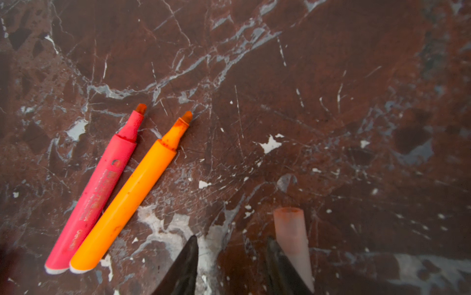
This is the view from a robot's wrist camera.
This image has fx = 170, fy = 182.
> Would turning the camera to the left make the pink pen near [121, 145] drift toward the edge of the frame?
no
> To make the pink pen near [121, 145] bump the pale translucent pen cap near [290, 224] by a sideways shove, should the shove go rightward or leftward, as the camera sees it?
rightward
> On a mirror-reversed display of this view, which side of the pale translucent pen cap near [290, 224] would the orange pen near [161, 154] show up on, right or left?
right
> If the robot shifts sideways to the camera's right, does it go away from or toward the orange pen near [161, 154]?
away from
